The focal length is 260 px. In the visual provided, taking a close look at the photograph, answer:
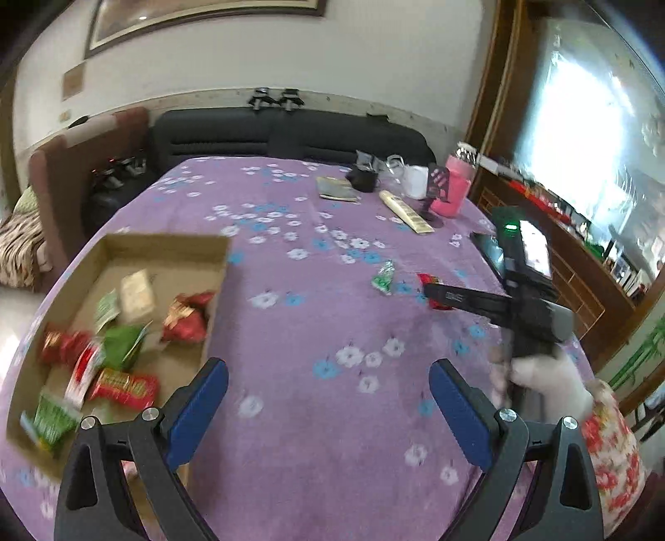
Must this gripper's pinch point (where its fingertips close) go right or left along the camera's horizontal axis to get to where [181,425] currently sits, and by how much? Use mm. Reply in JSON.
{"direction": "left", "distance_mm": 48}

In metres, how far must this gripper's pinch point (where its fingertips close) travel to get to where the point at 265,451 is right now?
0.105

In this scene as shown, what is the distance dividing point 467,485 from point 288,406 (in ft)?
0.587

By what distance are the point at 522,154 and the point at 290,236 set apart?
5.167ft

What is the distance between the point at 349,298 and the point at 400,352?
0.088 m

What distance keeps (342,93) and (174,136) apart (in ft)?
3.559

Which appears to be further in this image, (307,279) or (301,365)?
(307,279)

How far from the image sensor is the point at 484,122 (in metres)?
1.174

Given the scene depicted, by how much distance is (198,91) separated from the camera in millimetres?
1143

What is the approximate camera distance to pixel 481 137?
49.22 inches

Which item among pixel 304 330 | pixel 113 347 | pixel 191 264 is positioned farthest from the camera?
pixel 191 264

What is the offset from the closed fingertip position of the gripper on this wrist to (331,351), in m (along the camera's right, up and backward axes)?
(0.003, -0.028, -0.112)

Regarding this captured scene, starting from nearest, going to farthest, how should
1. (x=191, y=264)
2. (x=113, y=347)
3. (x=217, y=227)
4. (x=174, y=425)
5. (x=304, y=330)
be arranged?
(x=174, y=425), (x=113, y=347), (x=304, y=330), (x=191, y=264), (x=217, y=227)

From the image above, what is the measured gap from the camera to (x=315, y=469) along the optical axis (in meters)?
0.156

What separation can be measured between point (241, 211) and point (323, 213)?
14.5cm

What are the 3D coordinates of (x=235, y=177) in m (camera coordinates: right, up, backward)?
(-0.212, 0.249, -0.520)

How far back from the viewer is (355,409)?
0.657ft

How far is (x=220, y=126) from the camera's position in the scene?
1162mm

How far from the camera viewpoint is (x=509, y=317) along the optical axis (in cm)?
16.0

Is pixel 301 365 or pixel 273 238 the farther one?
pixel 273 238

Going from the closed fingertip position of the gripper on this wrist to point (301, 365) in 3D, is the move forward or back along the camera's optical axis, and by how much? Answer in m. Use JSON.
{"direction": "forward", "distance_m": 0.094}

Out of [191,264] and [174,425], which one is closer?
[174,425]

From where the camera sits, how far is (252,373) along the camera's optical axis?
0.684 feet

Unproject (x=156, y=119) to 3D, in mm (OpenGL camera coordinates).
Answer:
(-1205, 1170, -1189)

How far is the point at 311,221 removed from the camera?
40.9cm

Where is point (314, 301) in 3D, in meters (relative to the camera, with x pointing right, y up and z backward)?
(-0.016, -0.016, -0.287)

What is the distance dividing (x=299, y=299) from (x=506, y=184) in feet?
4.173
